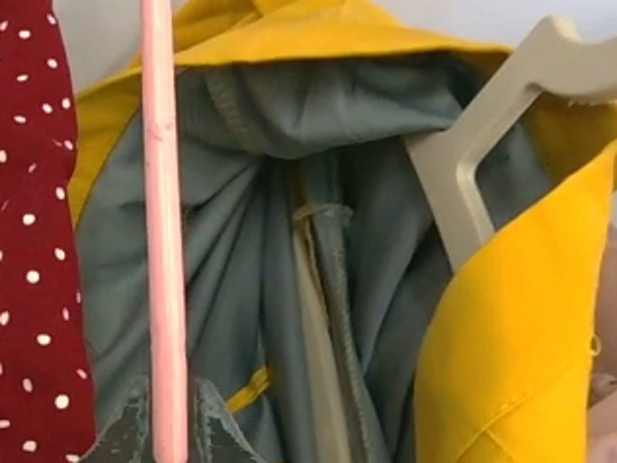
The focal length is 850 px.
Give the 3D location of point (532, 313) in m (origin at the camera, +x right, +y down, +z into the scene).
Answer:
(0.051, 0.019, 0.203)

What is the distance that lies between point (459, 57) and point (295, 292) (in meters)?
0.121

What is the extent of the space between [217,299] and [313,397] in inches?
2.82

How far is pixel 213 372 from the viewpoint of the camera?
1.217 feet

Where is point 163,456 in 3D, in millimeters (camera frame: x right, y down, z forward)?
(-18, 28, 101)

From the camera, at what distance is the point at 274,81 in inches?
13.32

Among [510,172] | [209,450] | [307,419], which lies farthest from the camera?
[307,419]

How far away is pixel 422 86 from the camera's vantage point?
314 mm

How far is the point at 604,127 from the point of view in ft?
0.941

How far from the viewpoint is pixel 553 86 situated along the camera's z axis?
10.18 inches

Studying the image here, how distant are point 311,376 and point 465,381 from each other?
148mm

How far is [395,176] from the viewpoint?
1.119ft

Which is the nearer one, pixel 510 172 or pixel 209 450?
pixel 209 450

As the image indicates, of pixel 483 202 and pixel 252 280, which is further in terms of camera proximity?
pixel 252 280

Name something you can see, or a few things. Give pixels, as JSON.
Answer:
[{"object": "hanger", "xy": [155, 120]}]

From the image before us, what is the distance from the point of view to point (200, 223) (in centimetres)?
38.4

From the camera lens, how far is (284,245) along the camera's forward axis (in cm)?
38.5

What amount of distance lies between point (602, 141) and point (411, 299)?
89 millimetres
